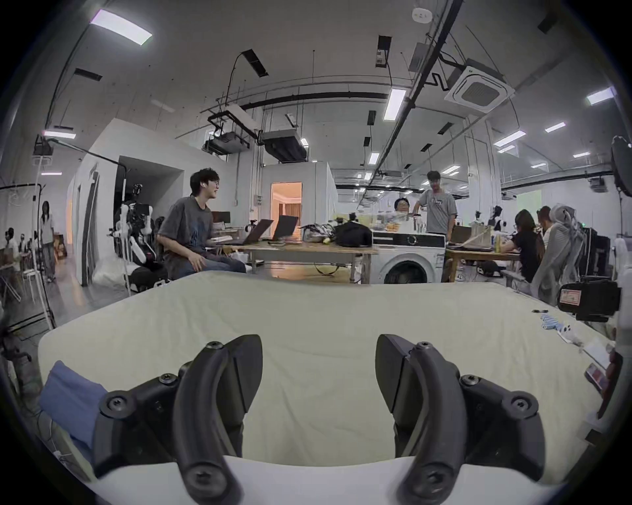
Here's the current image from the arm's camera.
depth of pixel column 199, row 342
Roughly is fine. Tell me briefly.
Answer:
Looks like 0.4m.
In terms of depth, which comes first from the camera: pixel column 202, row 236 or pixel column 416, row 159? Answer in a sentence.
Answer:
Pixel column 202, row 236 sits closer.
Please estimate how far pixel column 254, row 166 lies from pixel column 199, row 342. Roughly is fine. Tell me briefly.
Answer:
Somewhere around 6.3m.
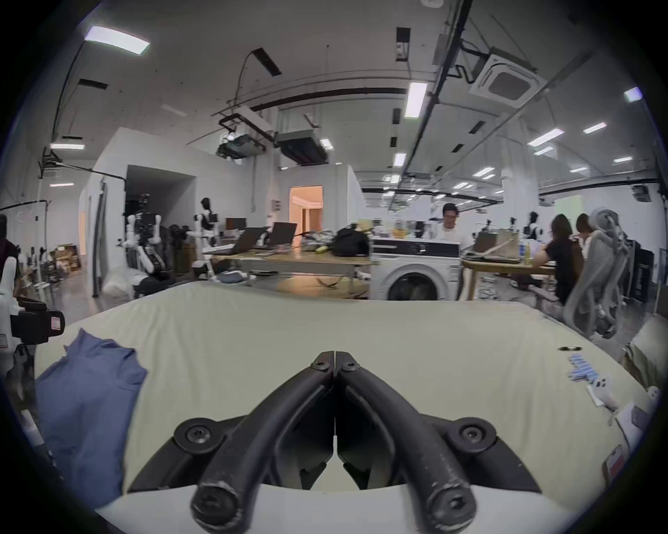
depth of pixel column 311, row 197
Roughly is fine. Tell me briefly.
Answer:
Looks like 6.3m.
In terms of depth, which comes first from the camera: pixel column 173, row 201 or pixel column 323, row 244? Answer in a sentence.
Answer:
Pixel column 323, row 244 sits closer.
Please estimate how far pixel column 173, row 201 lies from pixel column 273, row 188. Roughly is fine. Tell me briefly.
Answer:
Somewhere around 3.1m.
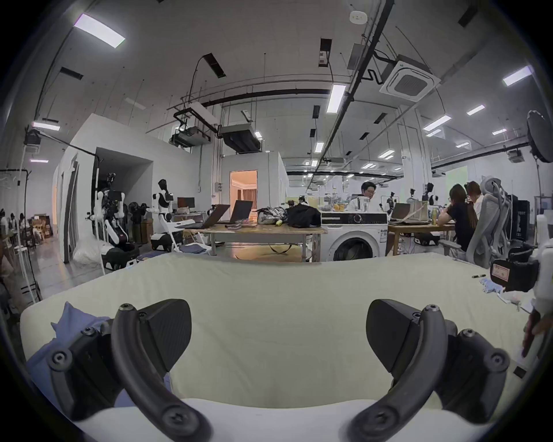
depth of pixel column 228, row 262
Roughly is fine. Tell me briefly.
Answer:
Looks like 0.9m.
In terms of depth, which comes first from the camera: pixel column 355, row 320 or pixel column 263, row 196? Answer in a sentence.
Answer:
Pixel column 355, row 320 sits closer.
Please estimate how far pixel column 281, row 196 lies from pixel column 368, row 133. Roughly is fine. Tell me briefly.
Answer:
Somewhere around 6.2m.
